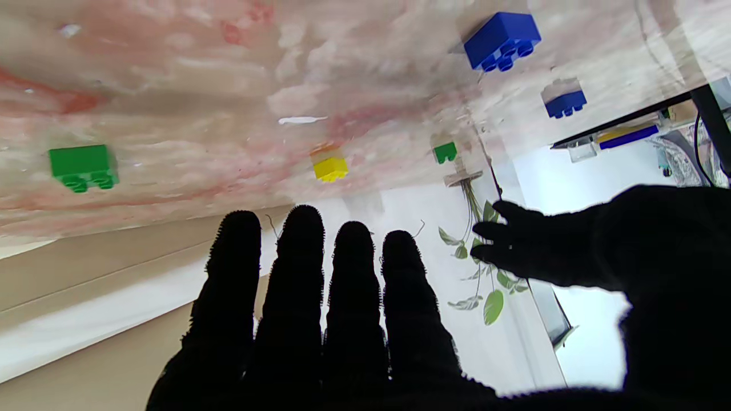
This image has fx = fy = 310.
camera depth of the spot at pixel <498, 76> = 0.283 m
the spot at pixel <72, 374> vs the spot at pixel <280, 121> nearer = the spot at pixel <280, 121>
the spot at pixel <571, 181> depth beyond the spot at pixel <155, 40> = 1.932 m
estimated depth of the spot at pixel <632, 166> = 1.987 m
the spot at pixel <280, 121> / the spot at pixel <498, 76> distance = 0.200 m
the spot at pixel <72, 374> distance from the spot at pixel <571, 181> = 2.493 m
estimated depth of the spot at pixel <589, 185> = 2.047 m
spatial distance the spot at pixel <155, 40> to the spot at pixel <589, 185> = 2.512 m
